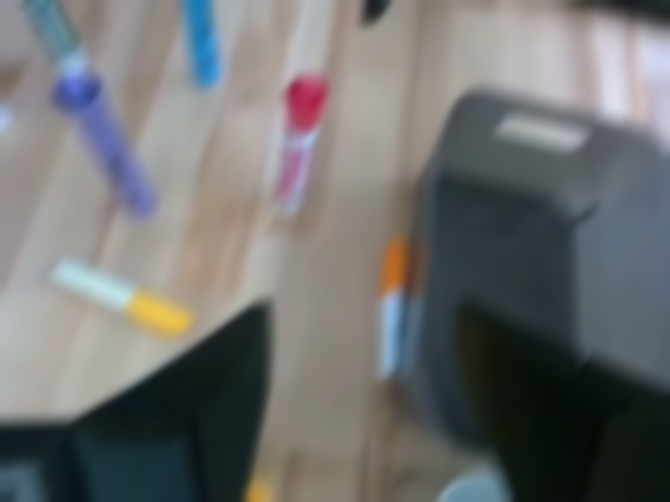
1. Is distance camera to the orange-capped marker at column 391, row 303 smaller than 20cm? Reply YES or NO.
NO
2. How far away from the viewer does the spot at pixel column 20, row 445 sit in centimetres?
The camera sees the spot at pixel column 20, row 445 at a depth of 3.5cm.
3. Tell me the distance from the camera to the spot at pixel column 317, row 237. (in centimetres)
Seen from the camera, the spot at pixel column 317, row 237 lies at a depth of 30.4cm.
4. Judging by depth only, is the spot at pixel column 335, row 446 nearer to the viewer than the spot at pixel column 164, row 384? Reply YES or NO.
NO
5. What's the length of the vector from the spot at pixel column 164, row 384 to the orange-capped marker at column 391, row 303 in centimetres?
The spot at pixel column 164, row 384 and the orange-capped marker at column 391, row 303 are 22.8cm apart.
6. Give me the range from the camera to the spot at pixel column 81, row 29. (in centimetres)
Seen from the camera, the spot at pixel column 81, row 29 lies at a depth of 32.9cm.
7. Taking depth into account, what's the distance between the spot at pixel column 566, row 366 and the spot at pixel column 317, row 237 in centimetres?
The segment joining the spot at pixel column 566, row 366 and the spot at pixel column 317, row 237 has a length of 23.6cm.
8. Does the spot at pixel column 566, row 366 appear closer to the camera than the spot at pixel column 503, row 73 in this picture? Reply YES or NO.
YES
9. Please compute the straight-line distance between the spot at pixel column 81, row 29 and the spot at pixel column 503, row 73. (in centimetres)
The spot at pixel column 81, row 29 and the spot at pixel column 503, row 73 sit about 33.2cm from each other.
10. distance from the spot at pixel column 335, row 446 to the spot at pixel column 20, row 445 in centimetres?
Straight-line distance, the spot at pixel column 335, row 446 to the spot at pixel column 20, row 445: 24.9cm.
